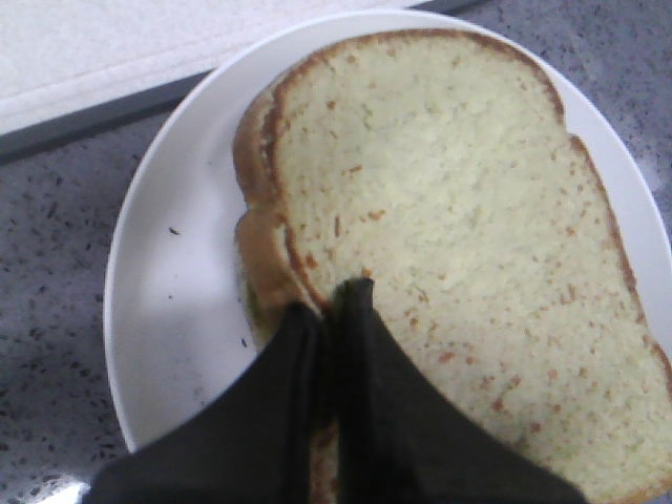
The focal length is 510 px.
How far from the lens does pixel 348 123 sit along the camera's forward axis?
13.1 centimetres

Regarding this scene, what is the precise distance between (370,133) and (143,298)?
2.96 inches

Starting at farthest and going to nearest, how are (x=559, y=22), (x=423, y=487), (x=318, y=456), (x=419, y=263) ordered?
(x=559, y=22), (x=419, y=263), (x=318, y=456), (x=423, y=487)

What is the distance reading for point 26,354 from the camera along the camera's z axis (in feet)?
0.449

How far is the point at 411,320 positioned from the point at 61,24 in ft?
0.421

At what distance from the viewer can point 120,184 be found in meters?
0.151

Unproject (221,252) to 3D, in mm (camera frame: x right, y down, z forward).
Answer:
(-34, 7, 151)

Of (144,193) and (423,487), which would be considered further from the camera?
(144,193)

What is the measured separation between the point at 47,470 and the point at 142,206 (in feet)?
0.237

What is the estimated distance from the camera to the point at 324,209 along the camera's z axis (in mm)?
128

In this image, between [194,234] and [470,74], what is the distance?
0.090 meters

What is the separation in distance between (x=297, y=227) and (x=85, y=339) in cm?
6.9

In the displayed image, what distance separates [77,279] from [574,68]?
0.196 metres

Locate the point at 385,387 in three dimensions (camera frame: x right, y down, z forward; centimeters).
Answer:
(0.8, 2.5, 8.2)

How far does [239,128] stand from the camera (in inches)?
5.41

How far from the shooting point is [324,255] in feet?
0.411

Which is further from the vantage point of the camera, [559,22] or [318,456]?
[559,22]

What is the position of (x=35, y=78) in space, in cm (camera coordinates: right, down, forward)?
(-8.3, -4.2, 14.3)

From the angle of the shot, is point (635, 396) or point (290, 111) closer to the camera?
point (290, 111)

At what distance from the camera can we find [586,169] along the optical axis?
0.149 m

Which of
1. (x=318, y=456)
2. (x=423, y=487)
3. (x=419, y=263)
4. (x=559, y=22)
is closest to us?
(x=423, y=487)

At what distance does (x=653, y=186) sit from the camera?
210 mm

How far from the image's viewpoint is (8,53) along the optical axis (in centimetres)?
14.3
